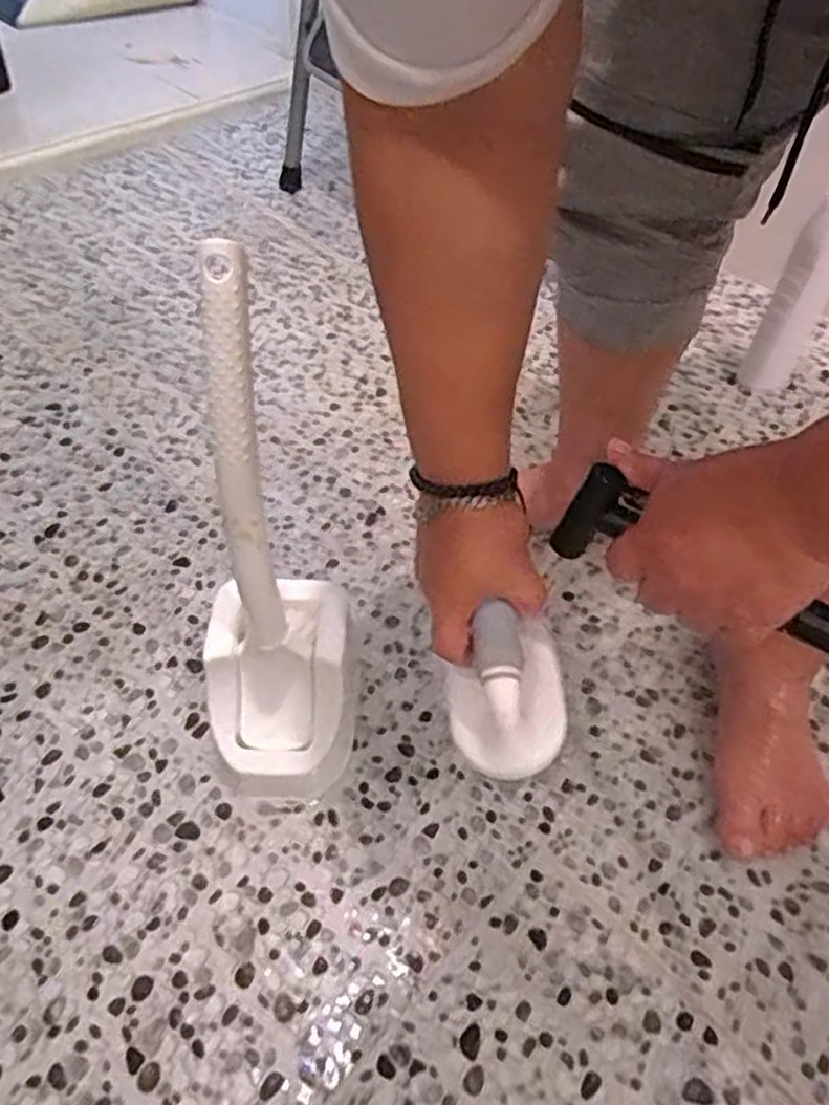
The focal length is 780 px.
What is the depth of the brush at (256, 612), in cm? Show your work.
Opposite edges: (239, 242), (271, 801)
Real size parallel to the image plane ≈ 34.1 cm
Apparent size = √((271 - 239)² + (801 - 242)²) = 560 px
Distance from the camera = focal length · real size / apparent size = 780 · 34.1 / 560 = 47.5 cm
